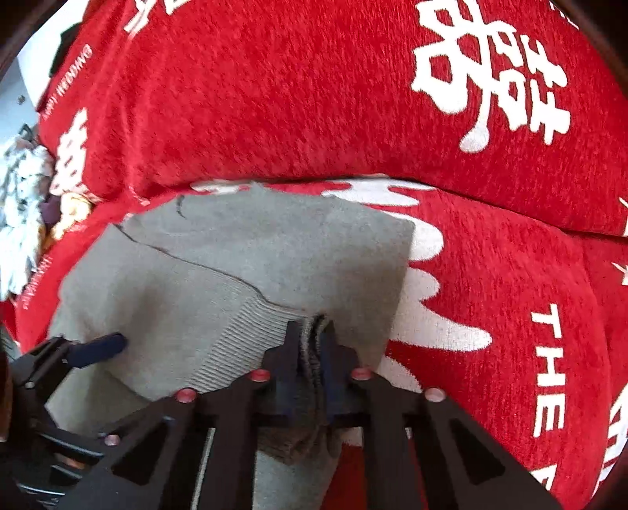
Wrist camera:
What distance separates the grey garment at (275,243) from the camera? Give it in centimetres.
The depth is 19.1cm.
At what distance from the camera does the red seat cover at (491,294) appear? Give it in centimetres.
The camera is 13.6cm from the red seat cover at (491,294).
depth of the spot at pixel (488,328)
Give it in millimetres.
It's roughly 123mm from the lens.
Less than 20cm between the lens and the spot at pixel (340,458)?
yes
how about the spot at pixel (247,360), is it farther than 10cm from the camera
yes
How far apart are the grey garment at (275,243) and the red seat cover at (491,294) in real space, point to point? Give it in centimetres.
~17.0cm
